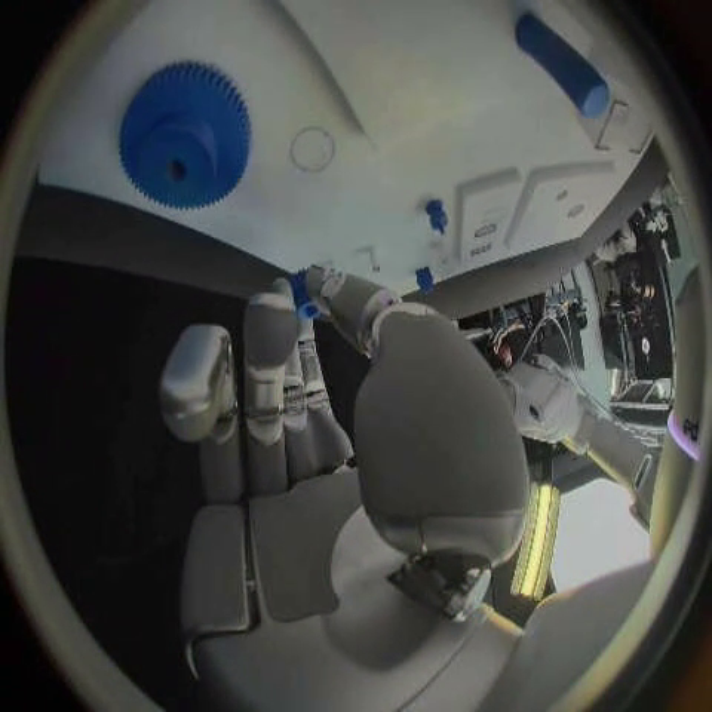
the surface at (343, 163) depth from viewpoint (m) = 0.094
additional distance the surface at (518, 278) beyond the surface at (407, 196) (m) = 0.190
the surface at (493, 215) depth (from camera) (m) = 0.138
